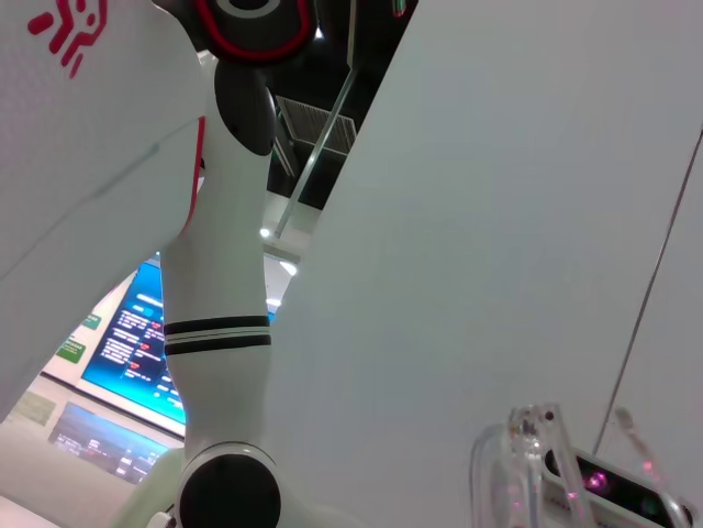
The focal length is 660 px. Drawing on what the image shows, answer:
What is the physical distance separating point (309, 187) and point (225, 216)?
3603 mm

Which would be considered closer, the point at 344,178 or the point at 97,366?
the point at 344,178

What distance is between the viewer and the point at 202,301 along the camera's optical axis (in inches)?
16.94

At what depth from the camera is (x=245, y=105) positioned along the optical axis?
429 millimetres

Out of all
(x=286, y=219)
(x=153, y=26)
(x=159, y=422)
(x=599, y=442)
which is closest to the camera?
(x=153, y=26)

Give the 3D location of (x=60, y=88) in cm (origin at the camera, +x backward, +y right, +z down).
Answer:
(-22.5, -10.0, -6.0)

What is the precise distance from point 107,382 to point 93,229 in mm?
5498

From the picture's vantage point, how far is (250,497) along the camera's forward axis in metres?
0.41

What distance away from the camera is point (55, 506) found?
3.35 meters

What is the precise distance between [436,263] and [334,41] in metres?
2.78

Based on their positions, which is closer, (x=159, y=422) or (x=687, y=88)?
(x=687, y=88)

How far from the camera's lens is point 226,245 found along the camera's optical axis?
17.18 inches

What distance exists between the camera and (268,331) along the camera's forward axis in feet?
1.48

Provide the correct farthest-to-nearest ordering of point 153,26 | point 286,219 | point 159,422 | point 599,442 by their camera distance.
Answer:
point 159,422 > point 286,219 > point 599,442 > point 153,26

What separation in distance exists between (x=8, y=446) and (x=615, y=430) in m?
3.88

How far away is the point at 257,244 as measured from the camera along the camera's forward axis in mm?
456

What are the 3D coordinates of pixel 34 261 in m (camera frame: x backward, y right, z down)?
(-0.259, -0.125, -0.002)

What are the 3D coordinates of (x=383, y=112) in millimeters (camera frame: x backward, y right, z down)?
(-875, 32, -202)

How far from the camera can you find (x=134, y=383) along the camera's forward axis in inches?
210.97

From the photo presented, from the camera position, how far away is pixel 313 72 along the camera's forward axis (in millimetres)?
3669

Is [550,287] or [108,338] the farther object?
[108,338]

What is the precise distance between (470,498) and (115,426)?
459.4 cm

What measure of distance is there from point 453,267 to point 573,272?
14.1 centimetres
